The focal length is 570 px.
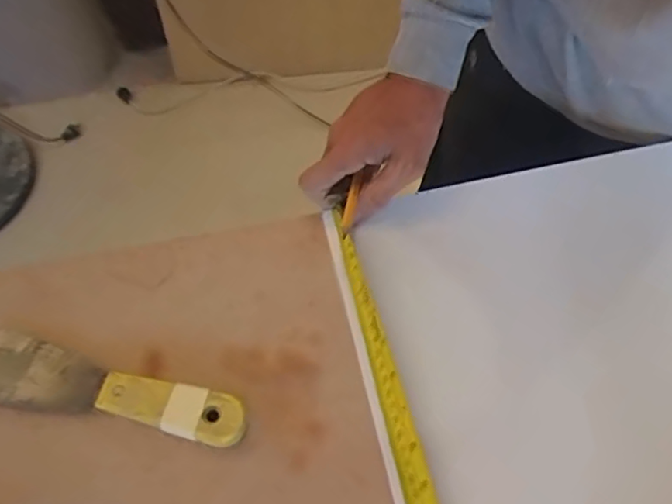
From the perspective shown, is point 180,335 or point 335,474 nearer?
point 335,474

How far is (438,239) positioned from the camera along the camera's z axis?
0.481 meters

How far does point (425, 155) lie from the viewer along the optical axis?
1.513ft

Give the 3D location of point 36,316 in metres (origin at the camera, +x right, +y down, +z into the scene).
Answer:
(-0.221, 0.048, 0.418)

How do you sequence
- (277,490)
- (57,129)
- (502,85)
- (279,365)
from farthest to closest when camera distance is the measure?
1. (57,129)
2. (502,85)
3. (279,365)
4. (277,490)

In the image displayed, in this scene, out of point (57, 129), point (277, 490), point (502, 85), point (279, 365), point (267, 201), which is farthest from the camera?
point (267, 201)

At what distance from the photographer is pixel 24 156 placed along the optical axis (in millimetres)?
1539

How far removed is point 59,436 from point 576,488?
0.364 m

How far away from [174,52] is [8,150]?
0.531 meters

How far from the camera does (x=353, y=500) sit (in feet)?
1.248

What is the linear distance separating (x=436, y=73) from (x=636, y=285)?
246 mm

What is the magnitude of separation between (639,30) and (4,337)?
463mm

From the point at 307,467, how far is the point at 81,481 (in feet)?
0.500

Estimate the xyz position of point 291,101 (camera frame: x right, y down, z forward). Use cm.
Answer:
(-13.0, -44.2, 166.9)

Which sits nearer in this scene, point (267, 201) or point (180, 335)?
point (180, 335)

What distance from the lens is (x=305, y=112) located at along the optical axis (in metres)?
1.710

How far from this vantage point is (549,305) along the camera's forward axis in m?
0.474

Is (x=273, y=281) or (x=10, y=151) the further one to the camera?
(x=10, y=151)

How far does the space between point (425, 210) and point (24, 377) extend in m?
0.335

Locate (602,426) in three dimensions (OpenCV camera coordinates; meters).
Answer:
(0.202, 0.132, 0.429)

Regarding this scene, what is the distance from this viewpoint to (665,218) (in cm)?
49.6

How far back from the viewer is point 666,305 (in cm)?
47.1

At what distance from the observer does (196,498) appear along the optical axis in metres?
0.378
